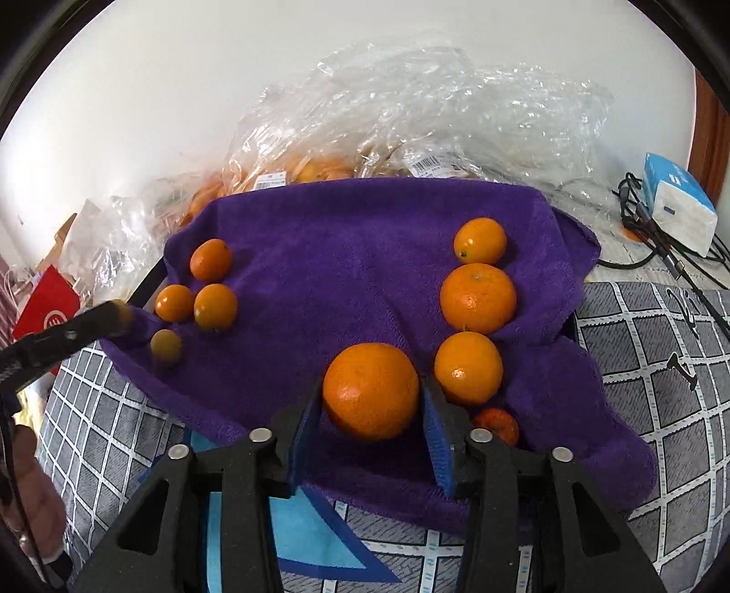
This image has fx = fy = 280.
Operator: Tell me the distance between the camera and the round orange at pixel (371, 391). Answer in a sentence.
Robot: Seen from the camera, the round orange at pixel (371, 391) lies at a depth of 9.4 centimeters.
Operator: What's the depth to the point at (536, 109)? Answer in a sentence.
Robot: From where the picture was taken, the point at (536, 109) is about 18.3 centimeters away.
Operator: Between the point at (320, 347) and the point at (213, 459), which is further from where the shot was taken? Answer in a sentence.
Robot: Of the point at (213, 459) and the point at (320, 347), the camera is farther from the point at (320, 347).
Operator: What's the spatial distance between the point at (320, 347) and the round orange at pixel (371, 391)? Answer in a sentence.
Robot: The distance of the point at (320, 347) from the round orange at pixel (371, 391) is about 6.9 centimeters.
Operator: Given the point at (482, 326) and the point at (363, 183), return the one farther from the camera. Answer in a sentence.
Robot: Checking the point at (482, 326) against the point at (363, 183), the farther from the camera turns out to be the point at (363, 183).
Operator: please estimate depth for the point at (303, 542)
Answer in a sentence.
Robot: The point at (303, 542) lies at roughly 9.4 centimeters from the camera.
Operator: please estimate depth for the point at (351, 189)
Answer in a sentence.
Robot: The z-distance from the camera to the point at (351, 189) is 21.7 centimeters.
Operator: Could you work out the distance between the point at (303, 542) and the point at (351, 189)? Answer in a sentence.
Robot: The real-world distance between the point at (303, 542) and the point at (351, 189) is approximately 24.1 centimeters.
